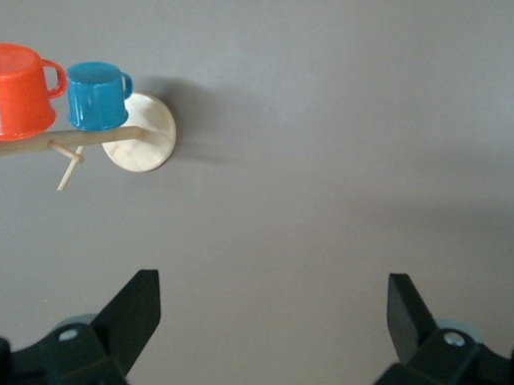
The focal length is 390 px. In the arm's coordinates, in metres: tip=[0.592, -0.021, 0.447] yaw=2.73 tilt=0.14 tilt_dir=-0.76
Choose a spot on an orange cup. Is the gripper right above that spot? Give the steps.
Orange cup: pixel (11, 90)
Going straight down, the gripper lands at: (330, 175)
Offset right in the picture ≈ -0.268 m
Offset up in the picture ≈ 0.112 m
Picture right, in the arm's axes = (cos(yaw), sin(yaw)) = (cos(2.73), sin(2.73)) = (-0.916, 0.400)
Picture up, in the arm's axes = (-sin(yaw), cos(yaw)) = (-0.400, -0.916)
Move = offset right × picture right + offset up × picture up = -0.268 × (-0.916, 0.400) + 0.112 × (-0.400, -0.916) = (0.201, -0.210) m
Target = tip + move = (0.592, -0.021) + (0.201, -0.210) = (0.793, -0.231) m
Length of the move = √(0.201² + (-0.210)²) = 0.291 m
Lined up (within 0.02 m)? 0.291 ≥ 0.02, so no
